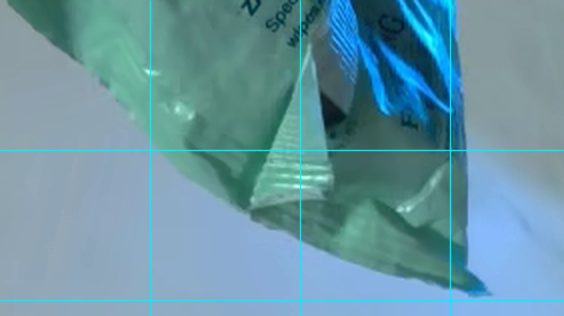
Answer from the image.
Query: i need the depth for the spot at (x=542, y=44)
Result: Its depth is about 0.261 m.
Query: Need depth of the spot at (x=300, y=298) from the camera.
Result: That's 0.218 m.
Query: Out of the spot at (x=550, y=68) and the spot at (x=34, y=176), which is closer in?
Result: Should be the spot at (x=550, y=68).
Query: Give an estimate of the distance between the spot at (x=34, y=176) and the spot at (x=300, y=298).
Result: About 0.149 m.
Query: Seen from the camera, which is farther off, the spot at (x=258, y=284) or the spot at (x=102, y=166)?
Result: Looks like the spot at (x=102, y=166).
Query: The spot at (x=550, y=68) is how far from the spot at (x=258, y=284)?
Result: Around 0.139 m, point to point.
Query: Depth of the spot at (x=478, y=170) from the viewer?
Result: Roughly 0.230 m from the viewpoint.
